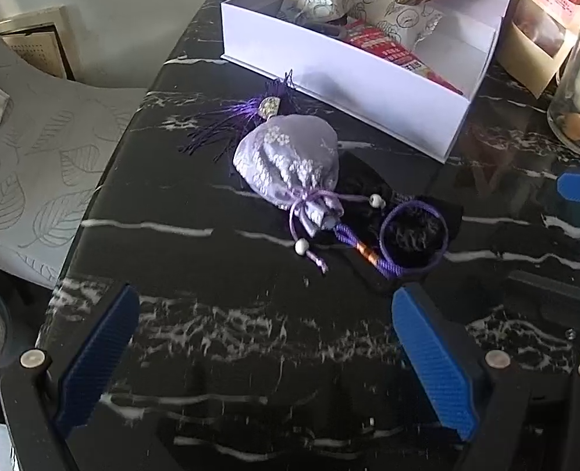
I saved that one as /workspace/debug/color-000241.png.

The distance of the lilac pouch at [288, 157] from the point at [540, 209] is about 21 cm.
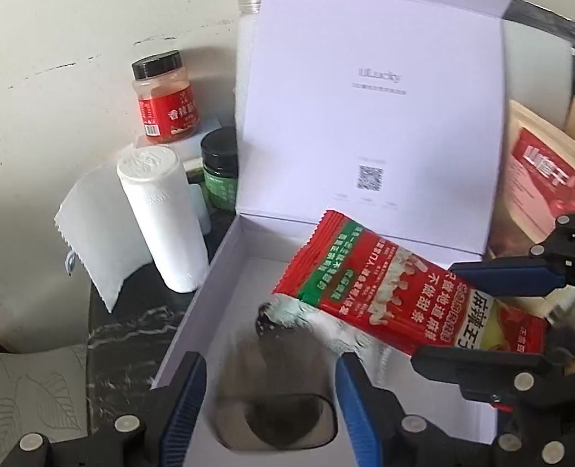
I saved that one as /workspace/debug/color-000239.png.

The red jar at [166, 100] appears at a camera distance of 36 cm.
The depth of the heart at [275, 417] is 23 cm.
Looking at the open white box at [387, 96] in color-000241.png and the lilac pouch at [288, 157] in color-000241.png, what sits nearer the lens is the lilac pouch.
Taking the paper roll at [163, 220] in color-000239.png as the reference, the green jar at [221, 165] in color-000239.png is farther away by 10 cm.
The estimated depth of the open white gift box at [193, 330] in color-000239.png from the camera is 24 cm.
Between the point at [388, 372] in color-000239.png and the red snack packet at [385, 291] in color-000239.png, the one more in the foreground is the red snack packet at [385, 291] in color-000239.png.
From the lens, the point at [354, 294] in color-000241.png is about 20 cm away.
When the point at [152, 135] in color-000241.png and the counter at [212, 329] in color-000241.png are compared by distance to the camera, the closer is the counter at [212, 329] in color-000241.png.
